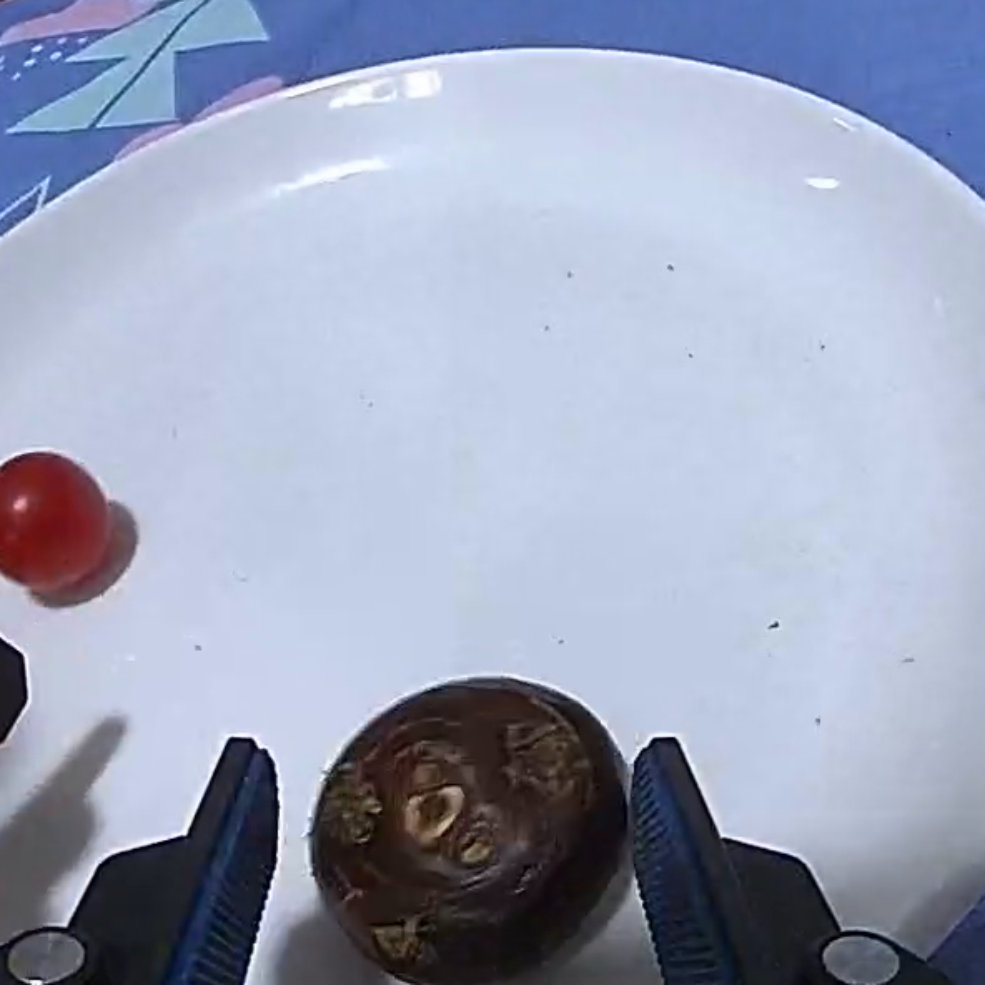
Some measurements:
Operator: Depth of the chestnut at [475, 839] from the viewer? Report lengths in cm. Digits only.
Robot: 12.2
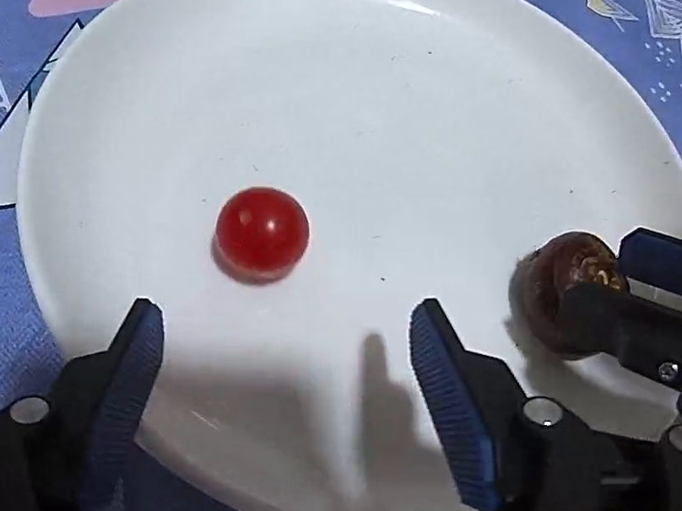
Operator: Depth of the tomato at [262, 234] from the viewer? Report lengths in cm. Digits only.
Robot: 14.4
